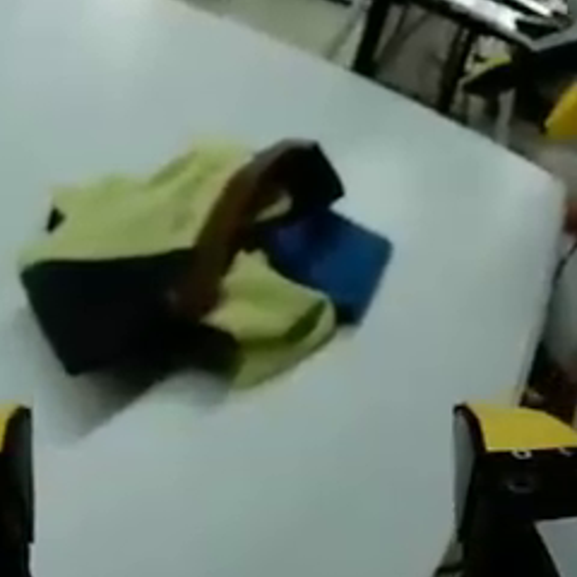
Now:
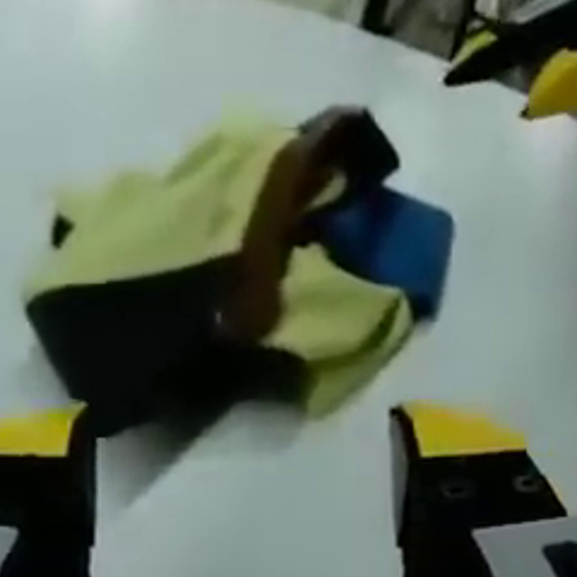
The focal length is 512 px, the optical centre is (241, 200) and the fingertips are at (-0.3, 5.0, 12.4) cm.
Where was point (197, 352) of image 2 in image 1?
[150, 321]
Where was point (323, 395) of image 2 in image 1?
[250, 371]
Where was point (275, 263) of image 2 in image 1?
[221, 259]
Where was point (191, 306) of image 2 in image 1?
[150, 285]
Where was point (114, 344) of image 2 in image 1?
[87, 307]
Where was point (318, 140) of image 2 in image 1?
[268, 166]
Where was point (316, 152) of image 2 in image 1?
[265, 175]
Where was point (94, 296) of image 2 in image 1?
[77, 270]
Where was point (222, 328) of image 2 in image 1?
[174, 304]
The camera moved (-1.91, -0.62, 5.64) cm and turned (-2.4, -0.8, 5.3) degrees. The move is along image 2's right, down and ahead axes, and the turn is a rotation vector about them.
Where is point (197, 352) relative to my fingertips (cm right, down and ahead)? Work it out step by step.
Same point in image 1: (150, 321)
Lens distortion: small
Without the rotation = (150, 321) rotated by (2.4, 0.8, -5.3) degrees = (169, 306)
Shift in y = 306 - 352 = -46 px
Pixels from centre = 306 - 200 = 106 px
Depth = (focal length * move down - pixels from centre * move ahead) / shift = (512 * (-0.62) - 106 * 5.64) / (-46) = (-317.44 - 597.84) / (-46) = -915.28 / (-46) = 19.9 cm
Right of the camera ~ -1.8 cm
Down from the camera ~ 6.1 cm
Offset = (right, down, depth) - fingertips = (-1.8, 6.1, 19.9) - (-0.3, 5.0, 12.4) = (-1.5, 1.1, 7.5) cm
Between the fingers? no
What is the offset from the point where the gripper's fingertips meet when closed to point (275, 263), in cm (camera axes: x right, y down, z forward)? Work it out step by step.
Same point in image 1: (221, 259)
Lens distortion: small
Without the rotation = (221, 259) rotated by (2.4, 0.8, -5.3) degrees = (233, 239)
Shift in x = 233 - 275 = -42 px
Pixels from centre = 233 - 241 = -8 px
Depth = (focal length * move right - pixels from centre * move ahead) / shift = (512 * (-1.91) - (-8) * 5.64) / (-42) = (-977.92 - (-45.12)) / (-42) = -932.8 / (-42) = 22.2 cm
Right of the camera = (x - centre x) * depth / focal length = (275 - 241) * 22.2 / 512 = 1.5 cm
Down from the camera = (y - centre y) * depth / focal length = (263 - 200) * 22.2 / 512 = 2.7 cm
Offset = (right, down, depth) - fingertips = (1.5, 2.7, 22.2) - (-0.3, 5.0, 12.4) = (1.8, -2.3, 9.8) cm
Between the fingers? no
